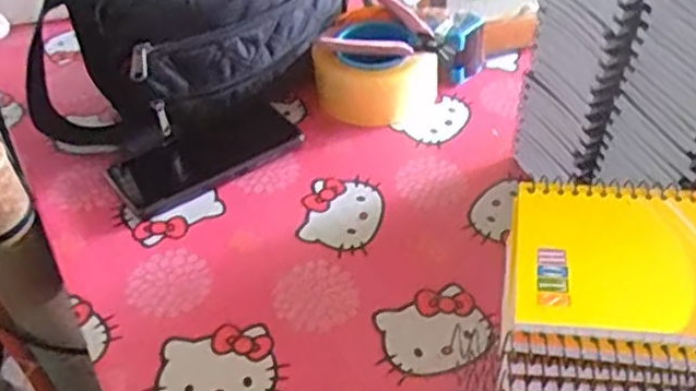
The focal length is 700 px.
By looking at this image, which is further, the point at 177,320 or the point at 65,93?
the point at 65,93

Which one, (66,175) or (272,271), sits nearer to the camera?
(272,271)

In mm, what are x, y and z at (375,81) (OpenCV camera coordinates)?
(27, -107, 677)

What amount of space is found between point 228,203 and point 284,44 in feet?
0.54

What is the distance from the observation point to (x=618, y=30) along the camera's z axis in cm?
46.4

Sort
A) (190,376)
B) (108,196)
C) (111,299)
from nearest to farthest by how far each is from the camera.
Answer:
(190,376)
(111,299)
(108,196)

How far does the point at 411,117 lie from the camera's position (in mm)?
682

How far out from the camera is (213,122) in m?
0.69

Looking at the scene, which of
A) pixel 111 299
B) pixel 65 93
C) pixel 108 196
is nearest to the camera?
pixel 111 299

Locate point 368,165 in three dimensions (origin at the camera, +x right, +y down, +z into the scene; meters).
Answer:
(0.020, -0.026, 0.640)

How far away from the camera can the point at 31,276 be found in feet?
2.15

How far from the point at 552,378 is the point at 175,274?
364 millimetres

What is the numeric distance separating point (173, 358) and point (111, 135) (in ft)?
0.82

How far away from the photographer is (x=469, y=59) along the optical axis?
734 millimetres

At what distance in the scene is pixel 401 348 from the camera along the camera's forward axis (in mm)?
488

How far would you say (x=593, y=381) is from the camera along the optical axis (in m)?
0.26

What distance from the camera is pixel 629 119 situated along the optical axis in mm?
486

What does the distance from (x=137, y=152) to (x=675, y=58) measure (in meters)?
0.46

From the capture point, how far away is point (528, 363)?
0.26 meters

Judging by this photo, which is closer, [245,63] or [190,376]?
[190,376]

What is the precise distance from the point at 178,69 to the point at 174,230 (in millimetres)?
140

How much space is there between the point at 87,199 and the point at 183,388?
238 mm

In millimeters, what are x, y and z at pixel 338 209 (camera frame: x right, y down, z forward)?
(-7, 12, 601)
